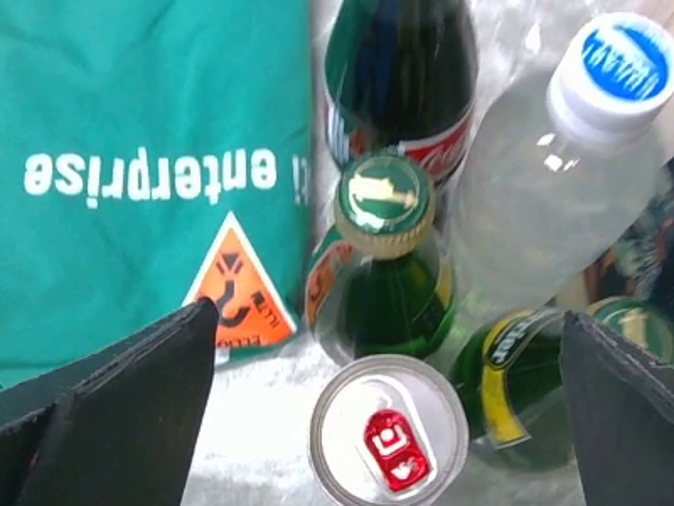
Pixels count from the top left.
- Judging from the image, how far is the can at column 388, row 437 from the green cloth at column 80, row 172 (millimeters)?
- 210 millimetres
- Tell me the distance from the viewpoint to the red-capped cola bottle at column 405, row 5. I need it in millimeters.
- 180 millimetres
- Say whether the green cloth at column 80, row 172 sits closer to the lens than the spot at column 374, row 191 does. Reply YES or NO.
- NO
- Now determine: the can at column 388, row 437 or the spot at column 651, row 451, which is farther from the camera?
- The can at column 388, row 437
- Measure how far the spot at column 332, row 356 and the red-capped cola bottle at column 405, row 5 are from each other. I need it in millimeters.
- 155 millimetres
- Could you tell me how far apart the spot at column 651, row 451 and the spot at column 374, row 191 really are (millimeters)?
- 104 millimetres
